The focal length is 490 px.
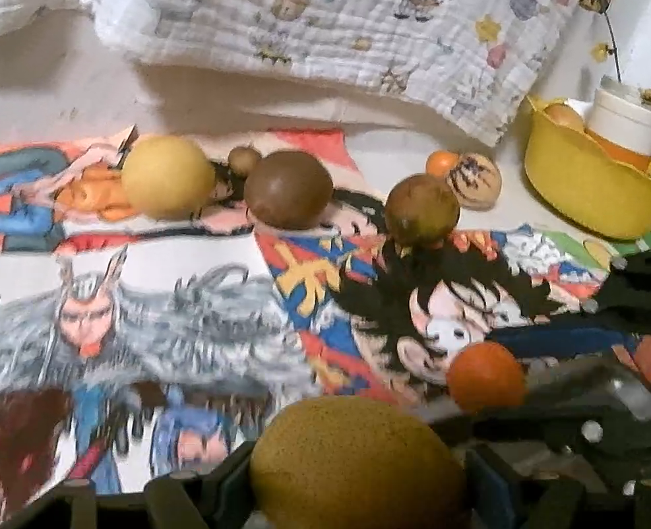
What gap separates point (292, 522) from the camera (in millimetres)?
117

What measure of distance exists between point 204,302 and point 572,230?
1.286 ft

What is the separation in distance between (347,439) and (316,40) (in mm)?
347

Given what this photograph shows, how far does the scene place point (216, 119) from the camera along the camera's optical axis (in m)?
0.406

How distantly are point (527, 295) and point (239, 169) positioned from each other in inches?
9.57

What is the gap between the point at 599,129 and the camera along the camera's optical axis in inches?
17.34

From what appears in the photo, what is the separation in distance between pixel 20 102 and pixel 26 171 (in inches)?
2.53

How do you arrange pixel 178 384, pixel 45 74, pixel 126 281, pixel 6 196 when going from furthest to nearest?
1. pixel 45 74
2. pixel 6 196
3. pixel 126 281
4. pixel 178 384

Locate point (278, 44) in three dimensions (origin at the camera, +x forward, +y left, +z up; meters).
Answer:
(0.364, 0.040, 0.178)

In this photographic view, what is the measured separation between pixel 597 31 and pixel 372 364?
0.527 meters

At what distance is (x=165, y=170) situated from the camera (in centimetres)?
29.5

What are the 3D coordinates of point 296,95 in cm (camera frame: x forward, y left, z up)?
(41.4, 2.7, 15.0)

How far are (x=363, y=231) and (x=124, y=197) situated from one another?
17.7 centimetres

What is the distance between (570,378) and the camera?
0.842 ft

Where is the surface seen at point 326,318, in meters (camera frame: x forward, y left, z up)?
(0.272, 0.000, -0.030)

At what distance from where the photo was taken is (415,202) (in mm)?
329

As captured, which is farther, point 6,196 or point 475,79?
point 475,79

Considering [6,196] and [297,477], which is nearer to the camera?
[297,477]

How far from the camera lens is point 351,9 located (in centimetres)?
37.2

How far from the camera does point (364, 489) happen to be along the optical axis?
11.6 centimetres

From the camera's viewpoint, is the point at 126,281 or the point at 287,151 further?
the point at 287,151

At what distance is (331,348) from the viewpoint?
0.832ft

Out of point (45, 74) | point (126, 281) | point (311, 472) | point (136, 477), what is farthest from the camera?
point (45, 74)
